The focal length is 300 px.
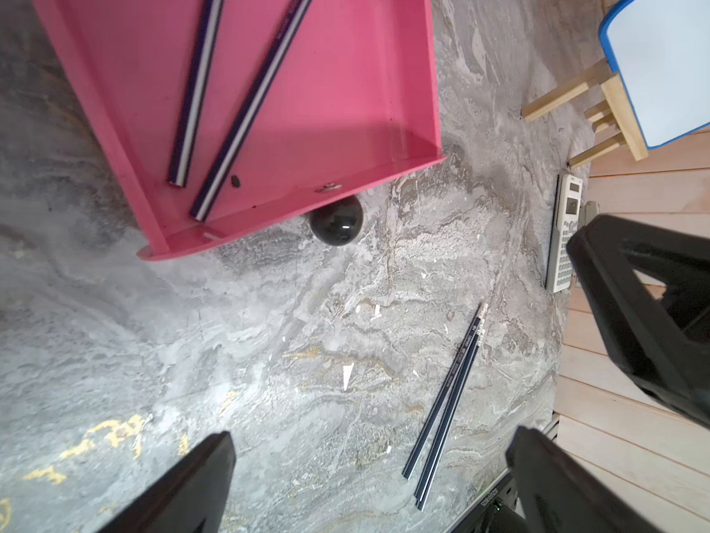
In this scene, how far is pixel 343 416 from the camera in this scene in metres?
0.22

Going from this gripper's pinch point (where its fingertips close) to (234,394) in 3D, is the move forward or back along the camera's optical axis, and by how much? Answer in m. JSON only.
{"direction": "forward", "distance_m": 0.075}

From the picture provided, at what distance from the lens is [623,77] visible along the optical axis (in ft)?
0.92

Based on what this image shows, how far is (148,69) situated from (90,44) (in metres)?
0.02

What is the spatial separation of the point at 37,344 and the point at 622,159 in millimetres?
761

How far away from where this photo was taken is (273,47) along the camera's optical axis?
0.479ft

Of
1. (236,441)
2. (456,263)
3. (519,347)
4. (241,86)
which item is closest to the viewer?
(241,86)

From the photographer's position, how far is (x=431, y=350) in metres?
0.28

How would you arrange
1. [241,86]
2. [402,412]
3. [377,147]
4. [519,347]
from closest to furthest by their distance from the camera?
[241,86], [377,147], [402,412], [519,347]

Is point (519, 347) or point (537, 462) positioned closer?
point (537, 462)

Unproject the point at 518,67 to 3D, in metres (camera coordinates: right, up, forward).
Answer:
(0.179, 0.202, 0.318)

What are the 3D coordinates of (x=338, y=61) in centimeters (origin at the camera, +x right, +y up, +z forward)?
(-0.9, 10.7, 17.0)

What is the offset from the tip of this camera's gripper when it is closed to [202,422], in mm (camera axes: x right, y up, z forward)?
(-85, -24, 66)

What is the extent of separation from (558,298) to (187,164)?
1.912ft

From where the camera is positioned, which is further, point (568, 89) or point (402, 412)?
point (568, 89)

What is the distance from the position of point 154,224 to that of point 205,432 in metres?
0.11

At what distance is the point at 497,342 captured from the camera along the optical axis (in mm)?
372

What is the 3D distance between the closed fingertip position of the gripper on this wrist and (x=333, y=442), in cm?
14.3

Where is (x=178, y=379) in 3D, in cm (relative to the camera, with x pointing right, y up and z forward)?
(-8.6, -5.2, 15.0)

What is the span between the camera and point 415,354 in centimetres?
26.6

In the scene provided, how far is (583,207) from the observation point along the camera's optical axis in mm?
479

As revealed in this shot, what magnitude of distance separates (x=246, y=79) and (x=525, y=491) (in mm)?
185

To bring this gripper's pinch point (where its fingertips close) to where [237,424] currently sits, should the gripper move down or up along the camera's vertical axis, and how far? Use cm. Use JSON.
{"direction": "down", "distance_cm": 3.1}

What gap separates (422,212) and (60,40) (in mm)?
212

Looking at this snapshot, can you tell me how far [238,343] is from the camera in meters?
0.17

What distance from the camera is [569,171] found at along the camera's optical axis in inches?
18.02
